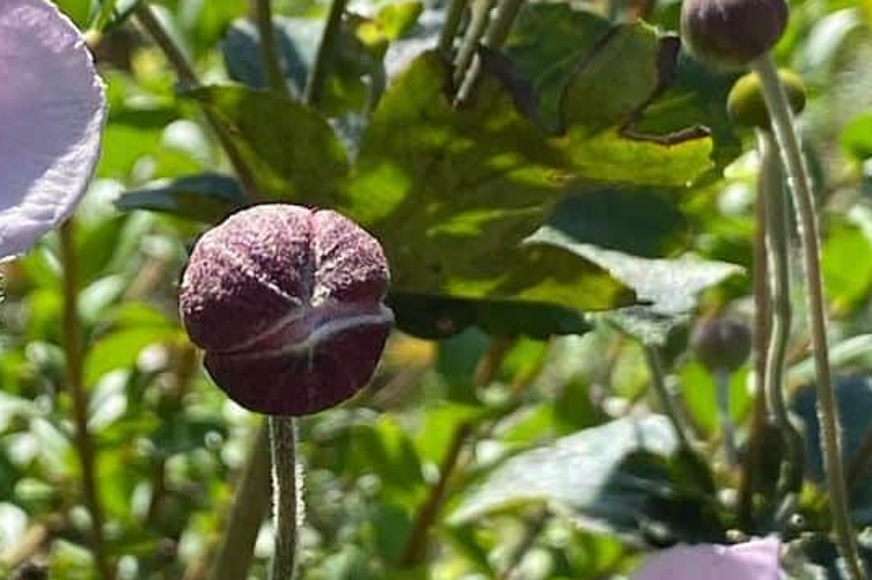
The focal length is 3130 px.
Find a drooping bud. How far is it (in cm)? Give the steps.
Position in the image: (287, 308)
Opposite edges: (219, 225), (356, 396)
Size in the image = √((356 - 219)² + (396 - 225)²) = 219 px
True size ≈ 1.9 cm
Distance = focal length × true size / size in the image = 3130 × 1.9 / 219 = 27.2 cm
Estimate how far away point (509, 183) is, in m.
0.31
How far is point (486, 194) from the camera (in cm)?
30.9
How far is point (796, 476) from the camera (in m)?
0.35
